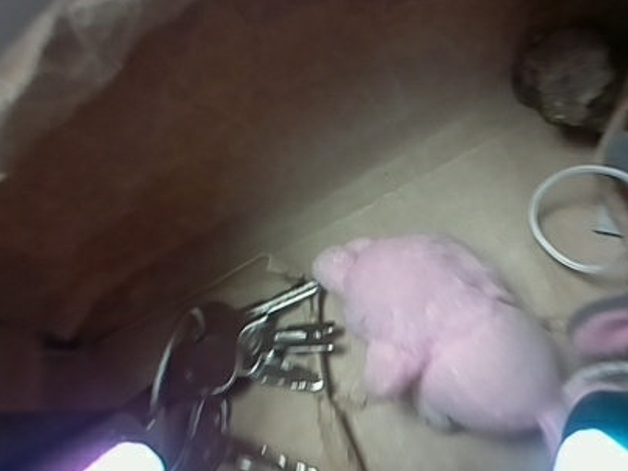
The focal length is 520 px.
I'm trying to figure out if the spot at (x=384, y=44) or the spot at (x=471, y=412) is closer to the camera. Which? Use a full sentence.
Of the spot at (x=384, y=44) and the spot at (x=471, y=412), nearest the camera position is the spot at (x=471, y=412).
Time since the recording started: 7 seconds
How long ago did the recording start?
7 seconds ago
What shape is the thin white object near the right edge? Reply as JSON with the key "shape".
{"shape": "ring"}
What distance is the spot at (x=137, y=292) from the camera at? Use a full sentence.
The distance between the lens and the spot at (x=137, y=292) is 19.6 cm.
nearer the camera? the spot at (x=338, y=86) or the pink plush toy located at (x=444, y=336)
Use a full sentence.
Out of the spot at (x=338, y=86) and the pink plush toy located at (x=444, y=336), closest to the camera is the pink plush toy located at (x=444, y=336).
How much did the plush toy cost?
Can't tell from the photo
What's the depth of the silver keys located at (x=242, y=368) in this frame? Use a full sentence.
From where the picture was taken, the silver keys located at (x=242, y=368) is about 16.9 cm away.
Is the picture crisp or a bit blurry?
A bit blurry
